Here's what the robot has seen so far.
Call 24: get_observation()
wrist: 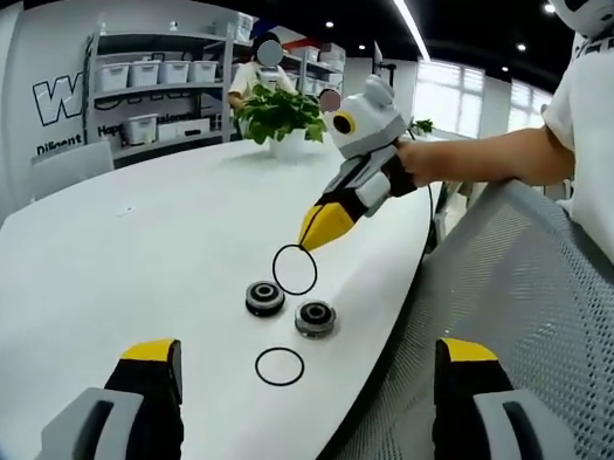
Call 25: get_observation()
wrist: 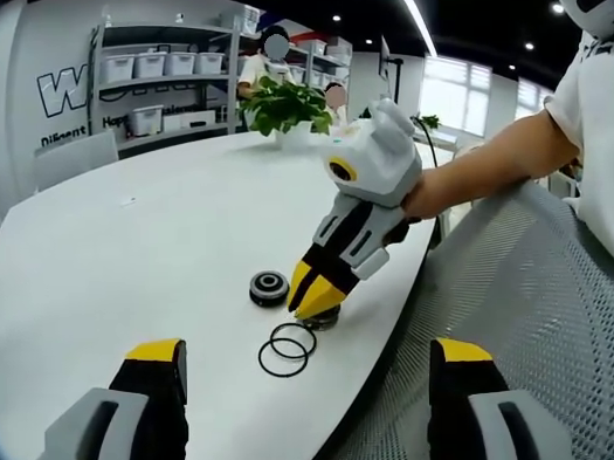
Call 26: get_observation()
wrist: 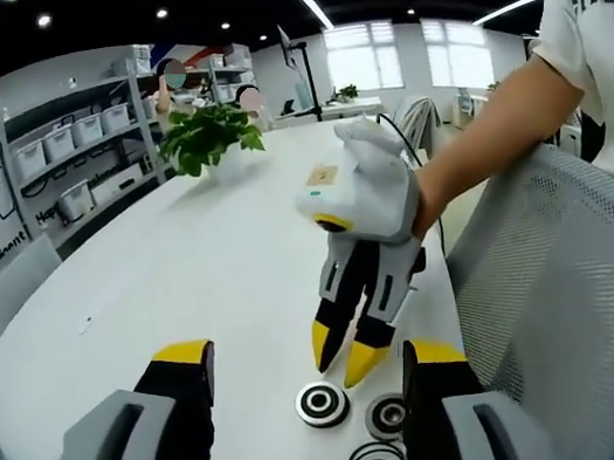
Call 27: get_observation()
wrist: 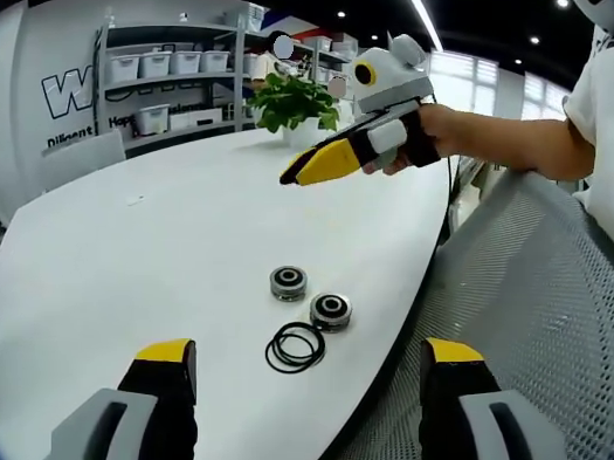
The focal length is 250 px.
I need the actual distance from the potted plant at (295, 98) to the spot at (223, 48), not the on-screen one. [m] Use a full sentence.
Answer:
Taking depth into account, the potted plant at (295, 98) and the spot at (223, 48) are 2.617 m apart.
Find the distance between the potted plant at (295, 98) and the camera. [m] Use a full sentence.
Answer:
Seen from the camera, the potted plant at (295, 98) lies at a depth of 0.830 m.
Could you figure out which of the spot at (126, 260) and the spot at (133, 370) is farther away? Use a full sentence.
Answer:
Of the spot at (126, 260) and the spot at (133, 370), the camera is farther from the spot at (126, 260).
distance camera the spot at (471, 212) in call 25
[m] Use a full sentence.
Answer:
The distance between the lens and the spot at (471, 212) in call 25 is 0.315 m.
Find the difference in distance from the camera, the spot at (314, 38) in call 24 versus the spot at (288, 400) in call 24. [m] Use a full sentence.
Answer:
The camera's distance to the spot at (314, 38) in call 24 is greater than its distance to the spot at (288, 400) in call 24 by 3.723 m.
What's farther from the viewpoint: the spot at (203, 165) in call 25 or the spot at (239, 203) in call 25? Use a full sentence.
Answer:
Between the spot at (203, 165) in call 25 and the spot at (239, 203) in call 25, the more distant from the lens is the spot at (203, 165) in call 25.
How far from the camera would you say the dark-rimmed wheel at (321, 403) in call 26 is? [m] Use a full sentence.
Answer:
Relative to the camera, the dark-rimmed wheel at (321, 403) in call 26 sits at a depth of 0.162 m.
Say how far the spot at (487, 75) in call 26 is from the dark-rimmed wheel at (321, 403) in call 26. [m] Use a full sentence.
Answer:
The actual distance between the spot at (487, 75) in call 26 and the dark-rimmed wheel at (321, 403) in call 26 is close to 6.561 m.
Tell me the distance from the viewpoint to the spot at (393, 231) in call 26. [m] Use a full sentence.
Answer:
The spot at (393, 231) in call 26 appears at a camera distance of 0.154 m.
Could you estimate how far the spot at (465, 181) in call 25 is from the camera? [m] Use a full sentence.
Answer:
The camera is separated from the spot at (465, 181) in call 25 by 0.237 m.
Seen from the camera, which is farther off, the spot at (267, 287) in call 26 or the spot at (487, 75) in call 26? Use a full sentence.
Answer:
Comparing the spot at (267, 287) in call 26 with the spot at (487, 75) in call 26, the object at greater depth is the spot at (487, 75) in call 26.
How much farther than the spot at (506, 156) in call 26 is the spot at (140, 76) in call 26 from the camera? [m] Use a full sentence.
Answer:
Measured from the camera, the spot at (140, 76) in call 26 sits behind the spot at (506, 156) in call 26 by 1.656 m.
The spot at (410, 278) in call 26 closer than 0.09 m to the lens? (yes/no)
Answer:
no
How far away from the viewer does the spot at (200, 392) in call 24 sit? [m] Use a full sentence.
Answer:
The z-distance from the camera to the spot at (200, 392) in call 24 is 0.167 m.
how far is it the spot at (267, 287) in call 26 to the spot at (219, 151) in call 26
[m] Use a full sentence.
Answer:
A straight line from the spot at (267, 287) in call 26 to the spot at (219, 151) in call 26 would be 0.573 m long.
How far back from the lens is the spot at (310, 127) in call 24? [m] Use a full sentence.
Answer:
From the look of it, the spot at (310, 127) in call 24 is 0.867 m from the camera.
